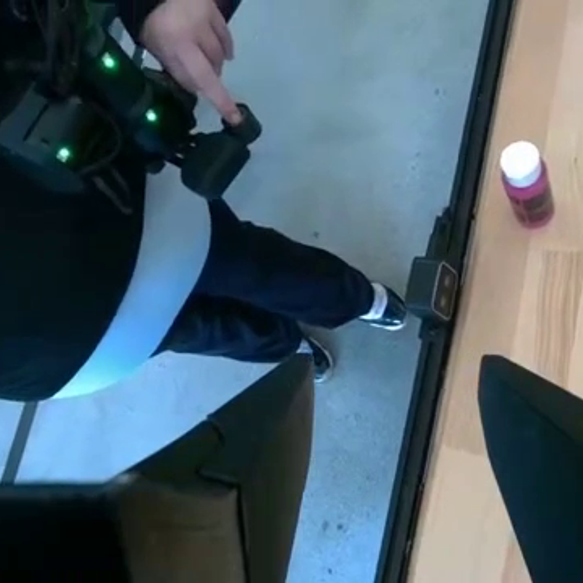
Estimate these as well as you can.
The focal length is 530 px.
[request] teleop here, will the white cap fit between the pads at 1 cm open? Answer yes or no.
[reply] No.
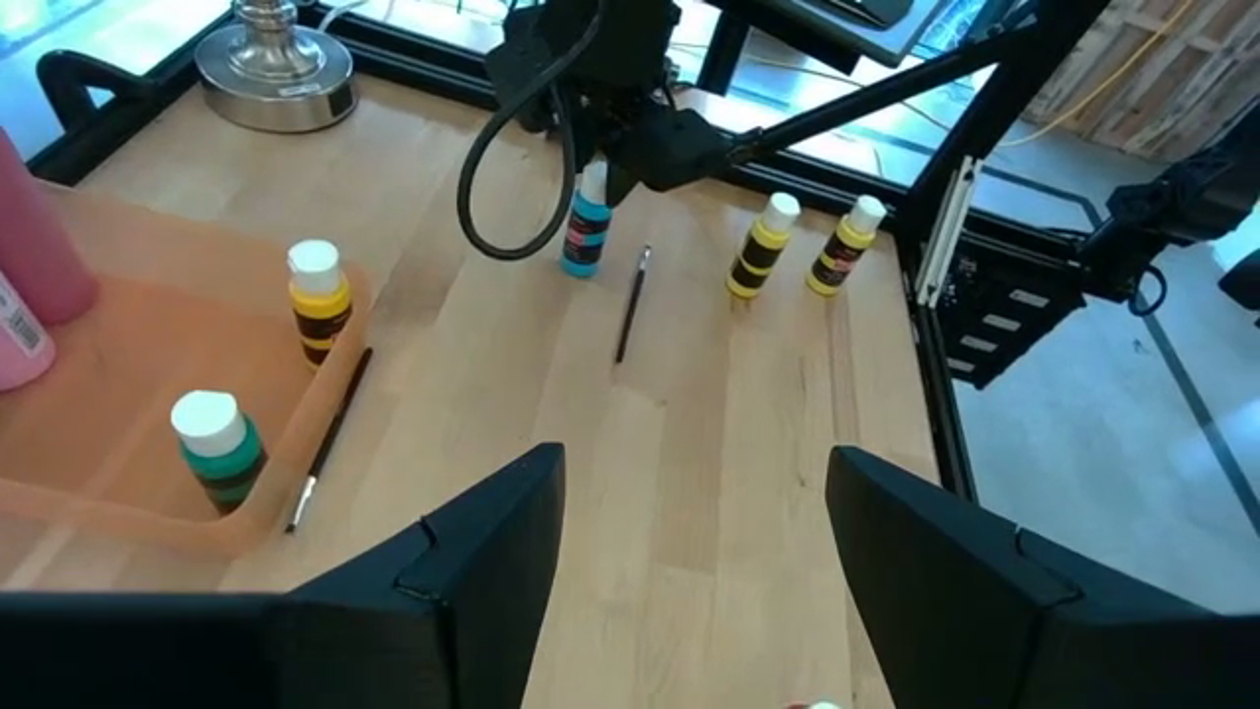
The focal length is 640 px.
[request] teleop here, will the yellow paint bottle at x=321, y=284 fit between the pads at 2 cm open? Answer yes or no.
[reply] No.
